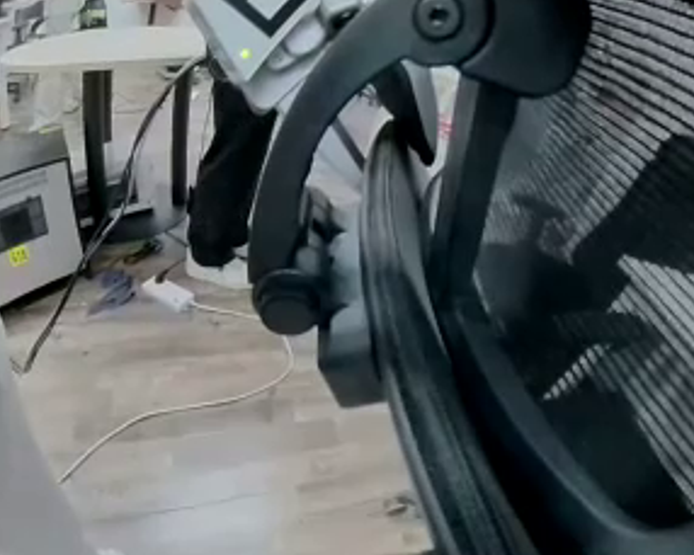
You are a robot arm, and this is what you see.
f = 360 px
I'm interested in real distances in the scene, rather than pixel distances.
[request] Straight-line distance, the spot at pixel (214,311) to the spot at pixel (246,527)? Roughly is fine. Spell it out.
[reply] Seventy-three centimetres
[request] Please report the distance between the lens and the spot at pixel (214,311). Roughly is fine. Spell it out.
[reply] One hundred thirty-four centimetres
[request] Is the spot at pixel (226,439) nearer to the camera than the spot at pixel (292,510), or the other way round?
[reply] The spot at pixel (292,510)
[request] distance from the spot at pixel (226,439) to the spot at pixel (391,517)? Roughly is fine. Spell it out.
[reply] Forty-eight centimetres
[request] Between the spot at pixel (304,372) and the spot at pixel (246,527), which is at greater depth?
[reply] The spot at pixel (304,372)
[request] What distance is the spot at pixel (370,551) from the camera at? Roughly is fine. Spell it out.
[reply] Seventy-six centimetres
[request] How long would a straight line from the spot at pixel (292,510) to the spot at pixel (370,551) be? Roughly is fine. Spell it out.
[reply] Twenty-two centimetres
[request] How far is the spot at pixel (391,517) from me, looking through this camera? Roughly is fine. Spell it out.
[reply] Eighty-three centimetres
